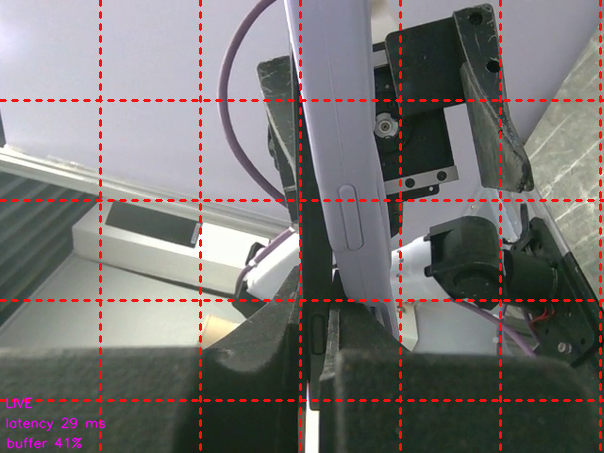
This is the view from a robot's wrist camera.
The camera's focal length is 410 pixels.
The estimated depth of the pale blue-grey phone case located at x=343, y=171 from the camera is nine centimetres.
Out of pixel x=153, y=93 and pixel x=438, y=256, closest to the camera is pixel x=438, y=256.
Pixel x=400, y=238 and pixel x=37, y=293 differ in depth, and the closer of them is pixel x=400, y=238.
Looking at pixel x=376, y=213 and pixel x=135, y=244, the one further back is pixel x=135, y=244.
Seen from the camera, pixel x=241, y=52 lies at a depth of sixty-four centimetres.
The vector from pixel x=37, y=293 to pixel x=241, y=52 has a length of three hundred thirty-six centimetres.
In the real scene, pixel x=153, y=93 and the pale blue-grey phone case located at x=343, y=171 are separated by seventy centimetres, point to point.
